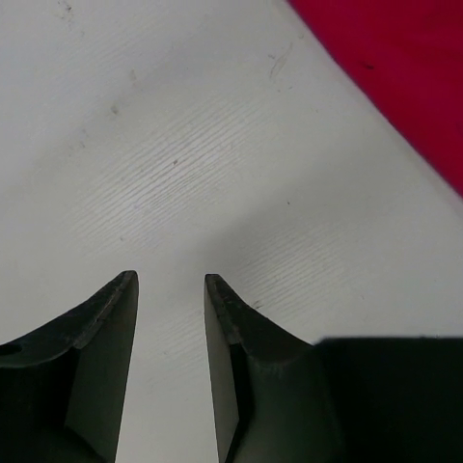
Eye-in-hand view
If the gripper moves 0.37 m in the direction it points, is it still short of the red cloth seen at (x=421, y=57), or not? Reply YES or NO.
NO

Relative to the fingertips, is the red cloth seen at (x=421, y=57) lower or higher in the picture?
In the picture, the red cloth seen at (x=421, y=57) appears higher than the fingertips.

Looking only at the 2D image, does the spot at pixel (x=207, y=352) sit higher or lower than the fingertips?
The spot at pixel (x=207, y=352) is lower in the 2D image.

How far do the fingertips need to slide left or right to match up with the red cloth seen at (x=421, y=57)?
For the red cloth seen at (x=421, y=57): 0.173 m right.

